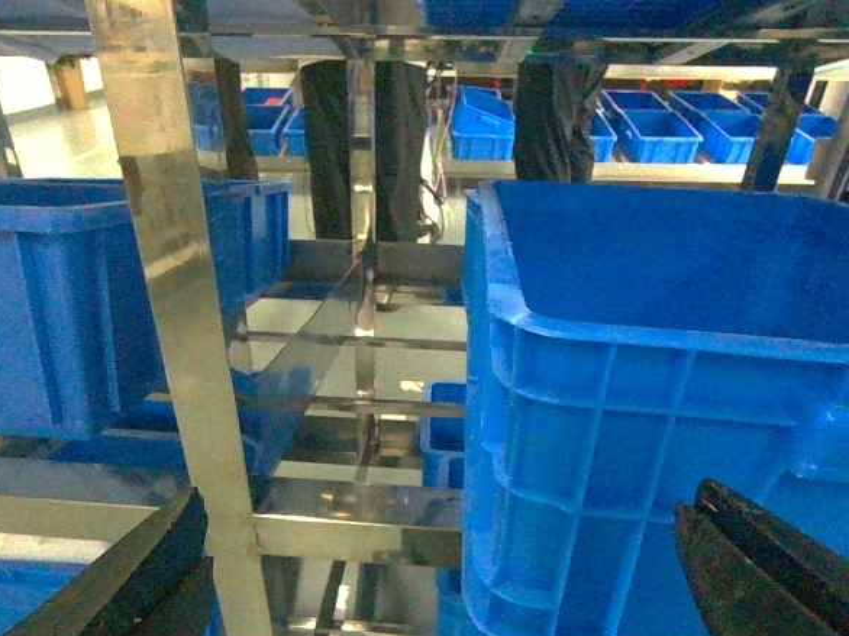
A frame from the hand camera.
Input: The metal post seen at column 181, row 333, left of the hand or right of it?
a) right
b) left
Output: b
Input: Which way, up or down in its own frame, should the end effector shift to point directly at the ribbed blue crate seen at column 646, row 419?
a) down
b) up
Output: a
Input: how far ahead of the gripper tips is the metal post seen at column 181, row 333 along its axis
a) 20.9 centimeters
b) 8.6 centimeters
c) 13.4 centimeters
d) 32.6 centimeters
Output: a
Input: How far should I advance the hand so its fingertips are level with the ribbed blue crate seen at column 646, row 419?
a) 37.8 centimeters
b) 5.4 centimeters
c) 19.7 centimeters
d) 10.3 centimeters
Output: d
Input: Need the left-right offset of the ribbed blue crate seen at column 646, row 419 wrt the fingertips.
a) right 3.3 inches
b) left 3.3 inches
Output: a
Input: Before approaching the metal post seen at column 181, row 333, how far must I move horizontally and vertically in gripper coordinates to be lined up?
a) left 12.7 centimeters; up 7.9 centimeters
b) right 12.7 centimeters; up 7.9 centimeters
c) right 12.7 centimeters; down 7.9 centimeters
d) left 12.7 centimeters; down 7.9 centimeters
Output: d
